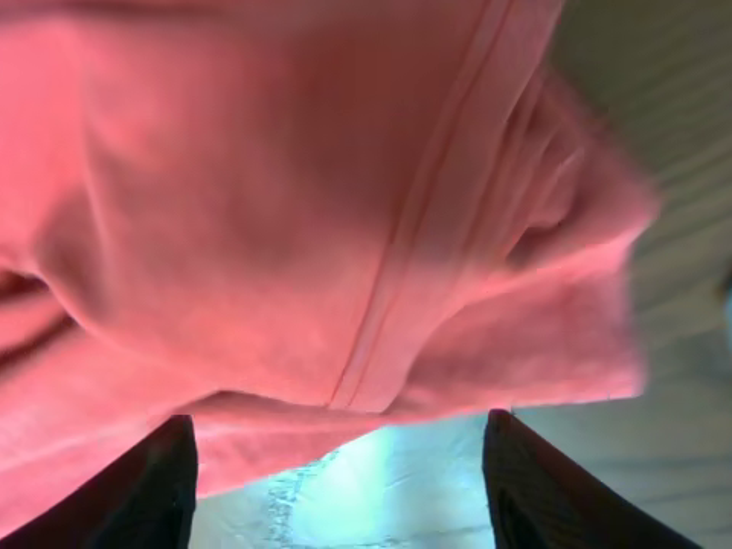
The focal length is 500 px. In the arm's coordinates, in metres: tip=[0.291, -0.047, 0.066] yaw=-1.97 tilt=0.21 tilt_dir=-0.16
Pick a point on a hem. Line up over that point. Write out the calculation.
Hem: pixel (391, 316)
Where the gripper would land: (348, 334)
Offset right in the picture ≈ 0.013 m
Offset up in the picture ≈ 0.007 m
Picture right, in the arm's axes = (cos(yaw), sin(yaw)) = (cos(-1.97), sin(-1.97)) = (-0.389, -0.921)
Picture up, in the arm's axes = (-sin(yaw), cos(yaw)) = (0.921, -0.389)
Move = offset right × picture right + offset up × picture up = 0.013 × (-0.389, -0.921) + 0.007 × (0.921, -0.389) = (0.001, -0.015) m
Target = tip + move = (0.291, -0.047) + (0.001, -0.015) = (0.292, -0.062) m
Distance to move = √(0.001² + (-0.015)²) = 0.015 m
Lined up to begin with (within 0.02 m)? 0.015 < 0.02, so yes
